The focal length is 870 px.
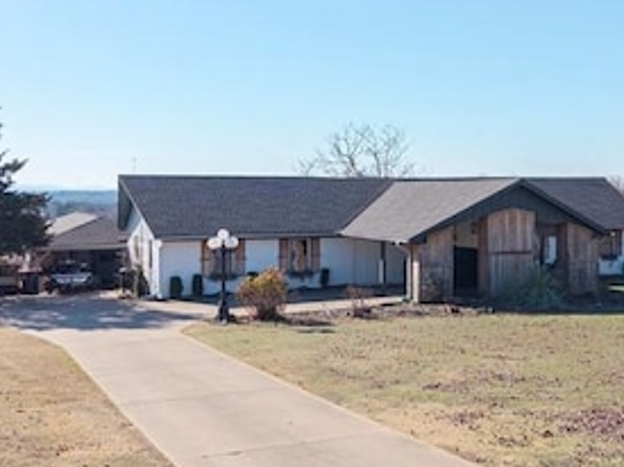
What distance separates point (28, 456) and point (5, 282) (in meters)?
29.3

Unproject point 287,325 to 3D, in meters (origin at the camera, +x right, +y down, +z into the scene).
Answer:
(-0.56, 2.34, 22.62)

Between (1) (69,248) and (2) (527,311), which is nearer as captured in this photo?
(2) (527,311)

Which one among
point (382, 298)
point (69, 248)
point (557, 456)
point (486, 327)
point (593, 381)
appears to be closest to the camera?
point (557, 456)

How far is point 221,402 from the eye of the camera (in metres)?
12.7

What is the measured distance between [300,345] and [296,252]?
14311mm

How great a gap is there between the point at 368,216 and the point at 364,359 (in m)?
16.5

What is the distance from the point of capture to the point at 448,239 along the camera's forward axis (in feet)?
87.7

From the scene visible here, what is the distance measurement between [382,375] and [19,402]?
5.45m

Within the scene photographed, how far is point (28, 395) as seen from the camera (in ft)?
45.1

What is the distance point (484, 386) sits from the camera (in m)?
13.2

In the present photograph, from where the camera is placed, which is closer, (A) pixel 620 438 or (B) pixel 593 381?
(A) pixel 620 438

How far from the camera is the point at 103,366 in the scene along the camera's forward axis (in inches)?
661

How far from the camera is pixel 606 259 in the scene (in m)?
35.0

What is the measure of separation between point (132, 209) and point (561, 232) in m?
17.0

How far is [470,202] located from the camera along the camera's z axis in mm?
26209

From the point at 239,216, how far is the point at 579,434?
23.3 metres

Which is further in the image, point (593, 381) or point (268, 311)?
point (268, 311)

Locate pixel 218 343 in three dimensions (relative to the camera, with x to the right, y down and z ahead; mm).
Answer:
(-1924, 2356, 19315)

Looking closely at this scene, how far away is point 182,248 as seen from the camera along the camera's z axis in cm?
3124

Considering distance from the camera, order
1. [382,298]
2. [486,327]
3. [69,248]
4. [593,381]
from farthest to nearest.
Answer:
[69,248]
[382,298]
[486,327]
[593,381]

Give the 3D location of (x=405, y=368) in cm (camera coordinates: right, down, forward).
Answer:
(165, 235, 1519)

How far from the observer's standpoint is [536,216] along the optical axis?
89.4ft
